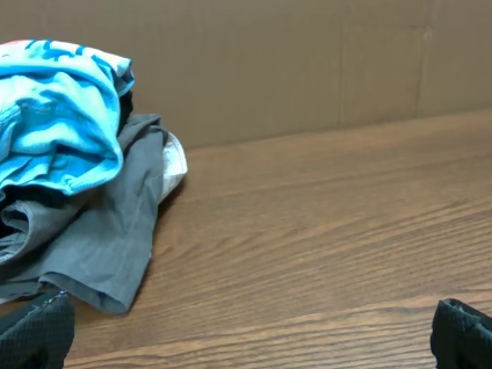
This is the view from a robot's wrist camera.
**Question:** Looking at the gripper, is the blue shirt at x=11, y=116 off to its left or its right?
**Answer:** Left

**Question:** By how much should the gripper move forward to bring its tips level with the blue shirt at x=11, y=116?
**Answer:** 0.189 metres

